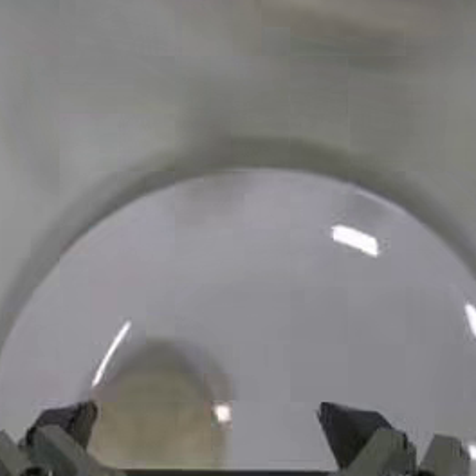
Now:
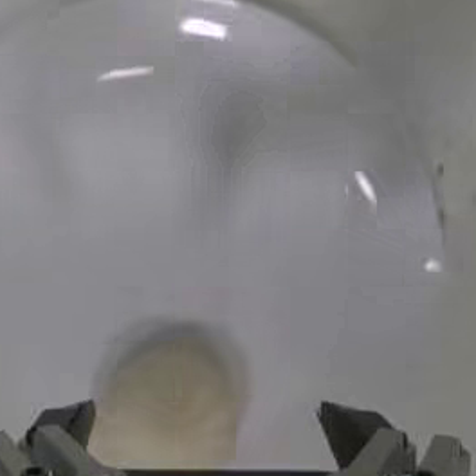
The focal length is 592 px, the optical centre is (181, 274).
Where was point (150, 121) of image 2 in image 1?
[230, 287]
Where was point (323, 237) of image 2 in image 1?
[402, 382]
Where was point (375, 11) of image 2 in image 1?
[437, 157]
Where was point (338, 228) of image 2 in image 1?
[416, 372]
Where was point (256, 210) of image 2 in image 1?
[336, 361]
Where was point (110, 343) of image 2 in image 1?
out of view
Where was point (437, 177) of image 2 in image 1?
out of view
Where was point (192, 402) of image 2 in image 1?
out of view
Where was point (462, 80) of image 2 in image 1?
out of view
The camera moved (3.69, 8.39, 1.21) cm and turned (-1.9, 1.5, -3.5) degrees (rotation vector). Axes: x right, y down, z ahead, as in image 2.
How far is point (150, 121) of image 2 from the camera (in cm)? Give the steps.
In image 1: (230, 287)
Lens distortion: small
Without the rotation = (230, 287) rotated by (1.9, -1.5, 3.5) degrees = (214, 270)
Shift in y = 270 - 121 = 149 px
Pixels from centre = 270 - 274 = -4 px
Depth = (focal length * move down - pixels from centre * move ahead) / shift = (592 * 8.39 - (-4) * 1.21) / 149 = (4966.88 - (-4.84)) / 149 = 4971.72 / 149 = 33.4 cm
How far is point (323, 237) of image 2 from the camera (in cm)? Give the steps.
In image 1: (402, 382)
Lens distortion: small
Without the rotation = (402, 382) rotated by (1.9, -1.5, 3.5) degrees = (377, 374)
Shift in y = 374 - 237 = 137 px
Pixels from centre = 374 - 274 = 100 px
Depth = (focal length * move down - pixels from centre * move ahead) / shift = (592 * 8.39 - 100 * 1.21) / 137 = (4966.88 - 121) / 137 = 4845.88 / 137 = 35.4 cm
